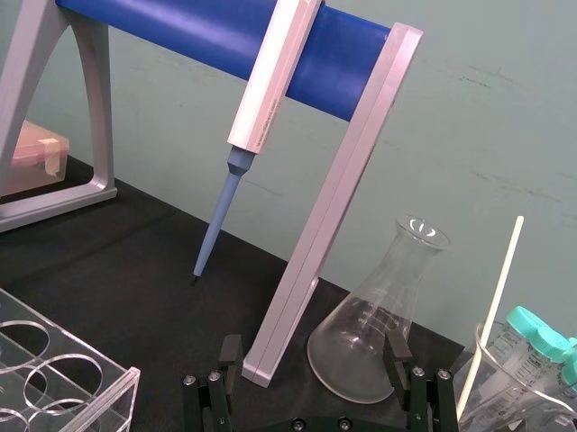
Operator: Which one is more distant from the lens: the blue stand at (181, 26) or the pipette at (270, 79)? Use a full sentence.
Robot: Depth comparison of the blue stand at (181, 26) and the pipette at (270, 79): the farther is the blue stand.
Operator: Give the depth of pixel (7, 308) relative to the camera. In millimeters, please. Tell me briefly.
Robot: Pixel (7, 308) lies at roughly 186 millimeters from the camera.
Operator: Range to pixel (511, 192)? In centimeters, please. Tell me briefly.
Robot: The range from the camera to pixel (511, 192) is 57.2 centimeters.
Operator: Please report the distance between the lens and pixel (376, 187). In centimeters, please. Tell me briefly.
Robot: Pixel (376, 187) lies at roughly 64.2 centimeters from the camera.
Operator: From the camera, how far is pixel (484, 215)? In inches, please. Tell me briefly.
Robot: Pixel (484, 215) appears at a camera distance of 23.5 inches.
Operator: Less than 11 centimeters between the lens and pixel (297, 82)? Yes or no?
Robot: No
